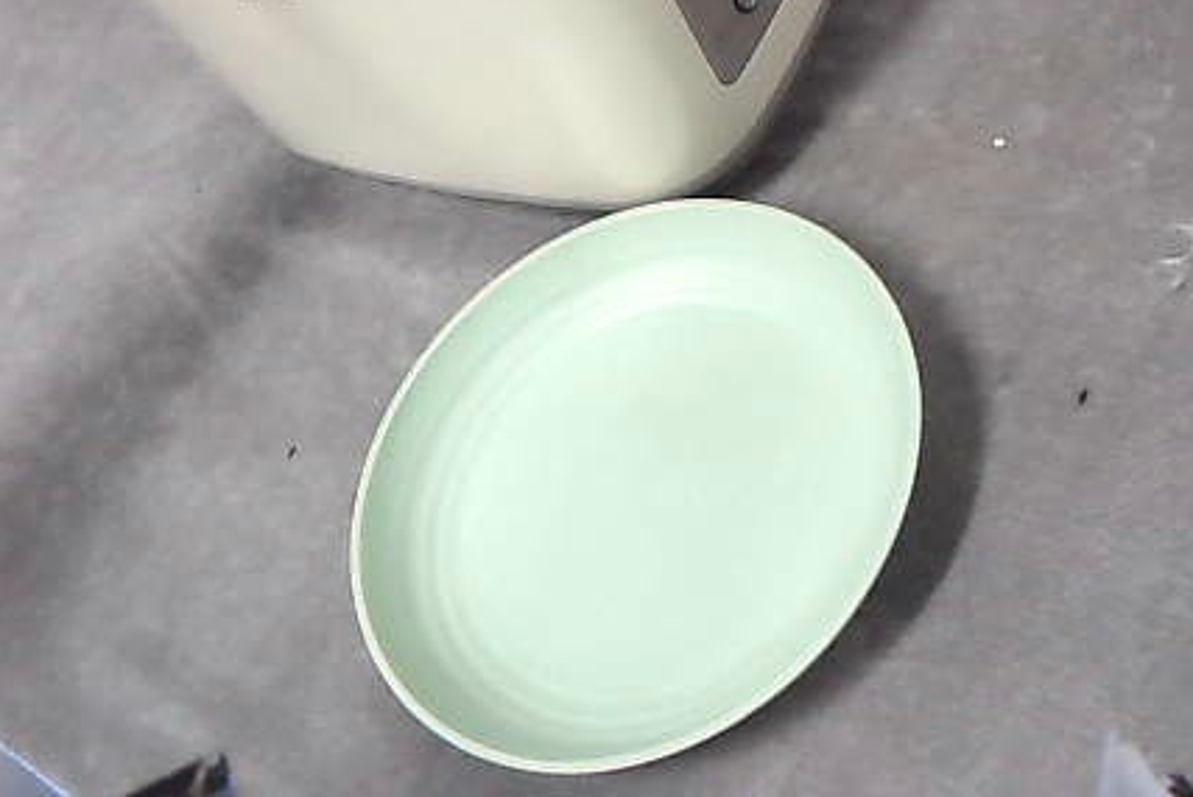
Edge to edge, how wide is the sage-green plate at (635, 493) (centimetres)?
19.7 cm
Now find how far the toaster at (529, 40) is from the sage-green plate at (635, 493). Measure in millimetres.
142 mm
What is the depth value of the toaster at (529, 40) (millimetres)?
378 mm
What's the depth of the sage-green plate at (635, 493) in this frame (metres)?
0.415 m
